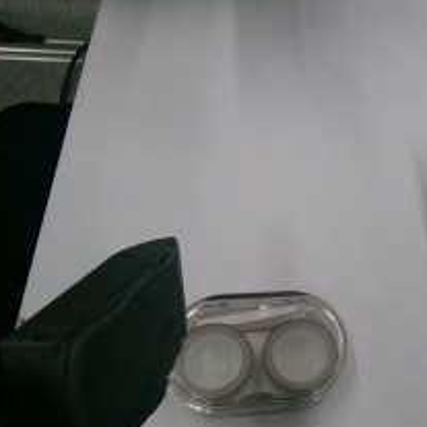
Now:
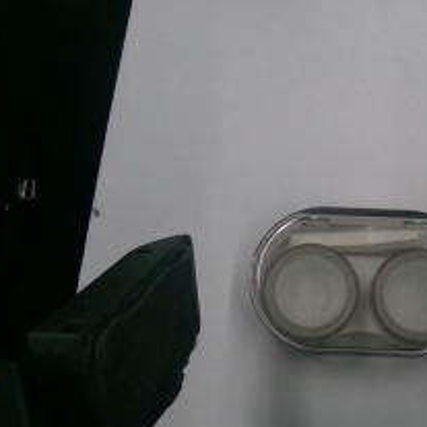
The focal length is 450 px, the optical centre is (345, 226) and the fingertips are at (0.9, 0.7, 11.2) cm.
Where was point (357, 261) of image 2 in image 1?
[250, 334]
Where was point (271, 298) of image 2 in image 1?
[181, 370]
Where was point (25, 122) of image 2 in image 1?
out of view
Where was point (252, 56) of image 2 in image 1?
[161, 186]
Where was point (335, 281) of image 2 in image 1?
[233, 351]
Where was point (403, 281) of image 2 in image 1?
[287, 346]
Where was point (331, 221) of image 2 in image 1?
[228, 305]
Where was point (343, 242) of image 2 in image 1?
[239, 320]
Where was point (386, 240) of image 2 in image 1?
[273, 315]
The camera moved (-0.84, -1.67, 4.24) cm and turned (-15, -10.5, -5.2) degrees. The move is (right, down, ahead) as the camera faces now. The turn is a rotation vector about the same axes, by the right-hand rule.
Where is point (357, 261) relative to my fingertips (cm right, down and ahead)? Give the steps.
In image 1: (250, 334)
Lens distortion: small
With the camera's turn undone = (250, 334) rotated by (15, 10.5, 5.2) degrees = (332, 208)
Parallax in y = 208 - 261 = -53 px
Pixels from centre = 208 - 226 = -18 px
Depth = (focal length * move down - pixels from centre * move ahead) / parallax = (450 * (-1.67) - (-18) * 4.24) / (-53) = (-751.5 - (-76.32)) / (-53) = -675.18 / (-53) = 12.7 cm
Right of the camera = (x - centre x) * depth / focal length = (357 - 345) * 12.7 / 450 = 0.3 cm
Down from the camera = (y - centre y) * depth / focal length = (261 - 226) * 12.7 / 450 = 1.0 cm
Offset = (right, down, depth) - fingertips = (0.3, 1.0, 12.7) - (0.9, 0.7, 11.2) = (-0.6, 0.3, 1.5) cm
Between the fingers? maybe
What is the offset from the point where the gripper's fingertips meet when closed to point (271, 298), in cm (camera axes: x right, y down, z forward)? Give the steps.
In image 1: (181, 370)
Lens distortion: small
With the camera's turn undone = (181, 370) rotated by (15, 10.5, 5.2) degrees = (269, 233)
Parallax in y = 233 - 298 = -65 px
Pixels from centre = 233 - 226 = 7 px
Depth = (focal length * move down - pixels from centre * move ahead) / parallax = (450 * (-1.67) - 7 * 4.24) / (-65) = (-751.5 - 29.68) / (-65) = -781.18 / (-65) = 12.0 cm
Right of the camera = (x - centre x) * depth / focal length = (271 - 345) * 12.0 / 450 = -2.0 cm
Down from the camera = (y - centre y) * depth / focal length = (298 - 226) * 12.0 / 450 = 1.9 cm
Offset = (right, down, depth) - fingertips = (-2.0, 1.9, 12.0) - (0.9, 0.7, 11.2) = (-2.9, 1.2, 0.8) cm
Between the fingers? maybe
